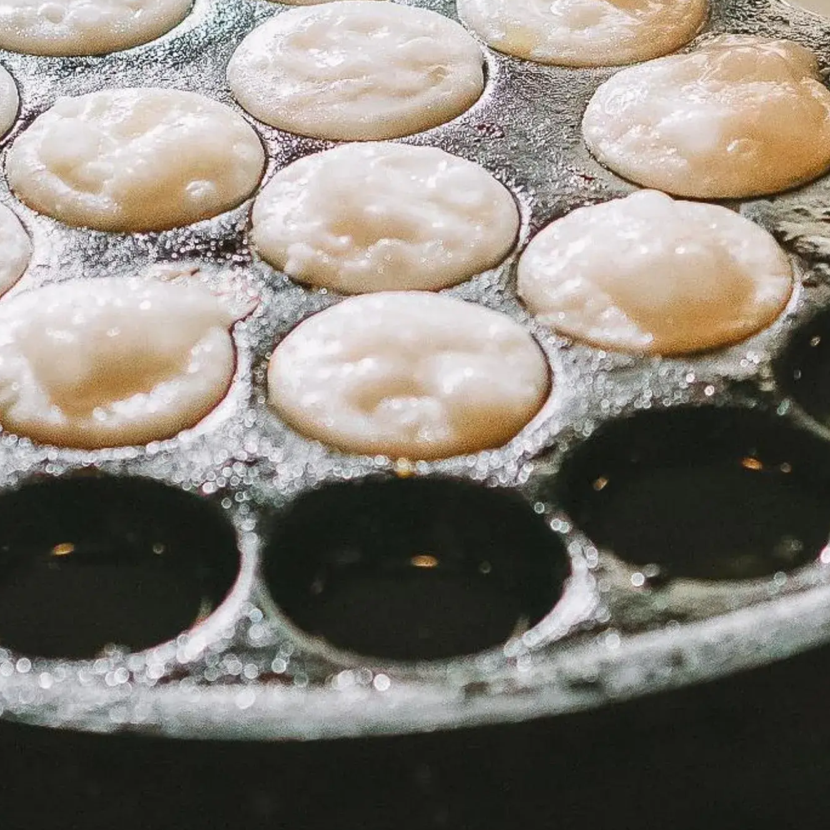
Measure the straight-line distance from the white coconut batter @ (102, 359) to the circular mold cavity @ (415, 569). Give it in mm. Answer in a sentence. The white coconut batter @ (102, 359) and the circular mold cavity @ (415, 569) sit about 70 mm from each other.
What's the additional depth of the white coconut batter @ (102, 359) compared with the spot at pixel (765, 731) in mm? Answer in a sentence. Relative to the spot at pixel (765, 731), the white coconut batter @ (102, 359) is further back by 87 mm.
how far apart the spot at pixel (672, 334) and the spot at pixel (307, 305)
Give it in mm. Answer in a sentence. The direct distance between the spot at pixel (672, 334) and the spot at pixel (307, 305) works out to 67 mm.
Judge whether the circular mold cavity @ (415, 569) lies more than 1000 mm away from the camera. No.
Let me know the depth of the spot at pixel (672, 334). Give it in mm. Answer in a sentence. The spot at pixel (672, 334) has a depth from the camera of 542 mm.
